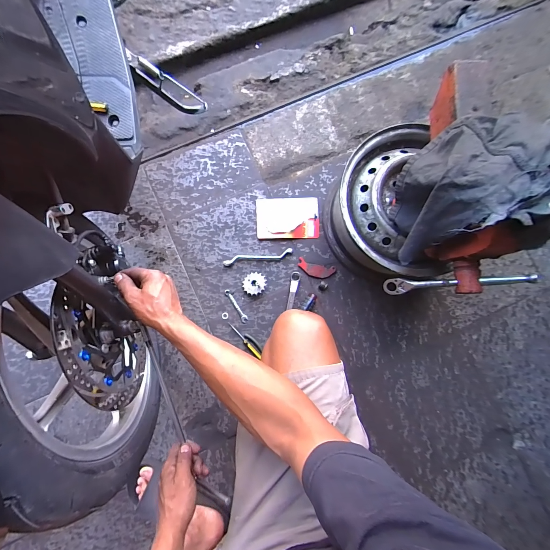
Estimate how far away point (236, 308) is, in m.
0.725
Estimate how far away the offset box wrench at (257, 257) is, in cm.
72.7
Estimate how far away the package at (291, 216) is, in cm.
75.1
